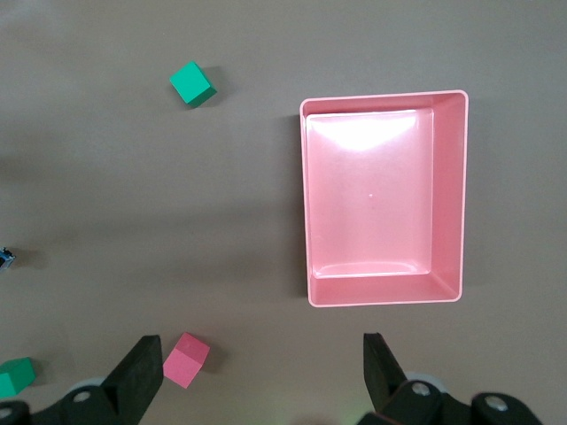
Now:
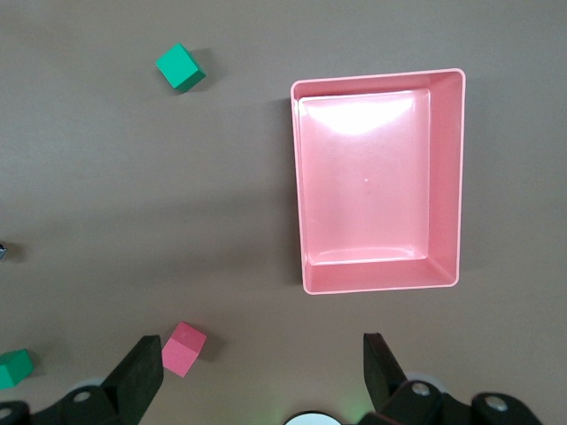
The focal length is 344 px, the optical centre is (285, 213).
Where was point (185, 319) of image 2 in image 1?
[189, 330]
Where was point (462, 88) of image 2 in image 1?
[465, 109]
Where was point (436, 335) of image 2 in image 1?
[438, 350]
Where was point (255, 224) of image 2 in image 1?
[261, 236]
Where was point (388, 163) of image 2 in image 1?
[392, 179]
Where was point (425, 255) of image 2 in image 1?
[428, 270]
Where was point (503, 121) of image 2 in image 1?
[505, 141]
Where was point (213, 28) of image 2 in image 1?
[225, 47]
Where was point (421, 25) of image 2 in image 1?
[425, 48]
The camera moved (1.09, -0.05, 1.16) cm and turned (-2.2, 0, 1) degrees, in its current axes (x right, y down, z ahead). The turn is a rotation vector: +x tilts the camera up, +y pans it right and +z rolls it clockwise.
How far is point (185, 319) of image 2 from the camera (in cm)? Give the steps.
Same point in image 1: (189, 330)
Lens distortion: small
With the camera's turn undone = (189, 330) rotated by (2.2, 0, -1) degrees = (192, 317)
Disparity in x = 192 - 185 = 7 px, too small to triangulate
Depth by eye ≈ 66.7 cm
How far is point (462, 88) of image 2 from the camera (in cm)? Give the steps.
Same point in image 1: (465, 109)
Lens distortion: small
With the camera's turn undone = (465, 109) rotated by (2.2, 0, -1) degrees = (465, 91)
Disparity in x = 465 - 462 = 3 px, too small to triangulate
Depth by eye ≈ 46.7 cm
